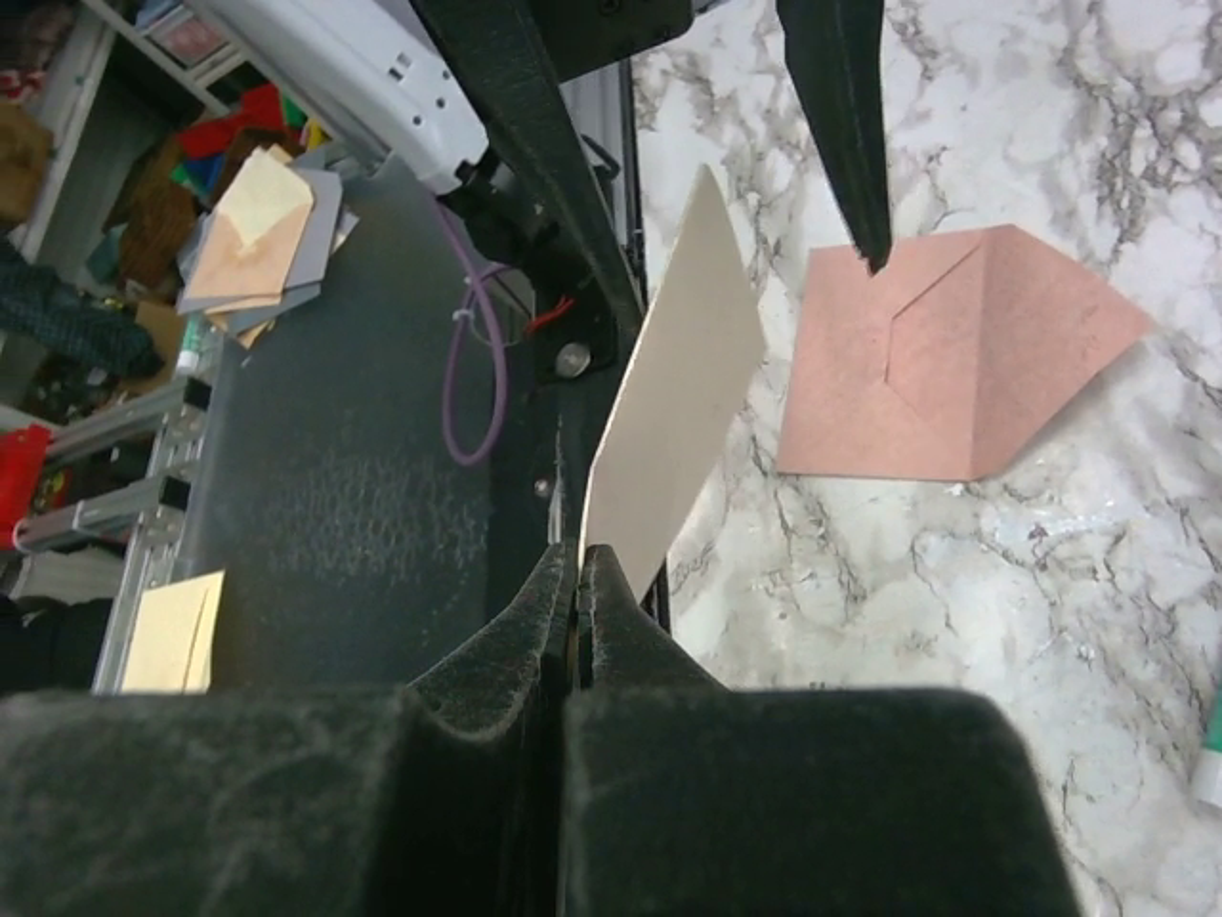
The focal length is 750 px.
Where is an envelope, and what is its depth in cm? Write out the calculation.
Position in the image: (936, 362)
Edges: (796, 344), (1113, 359)
Size in pixels = √((1113 - 796)² + (359 - 344)²) = 317 px
Actual size ≈ 17.7 cm
Distance from the camera = focal length · actual size / size in pixels = 750 · 17.7 / 317 = 41.9 cm
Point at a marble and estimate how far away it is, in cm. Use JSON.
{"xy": [1051, 587], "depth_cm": 37.2}
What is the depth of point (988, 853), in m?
0.029
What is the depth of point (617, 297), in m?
0.168
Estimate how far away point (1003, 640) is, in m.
0.374
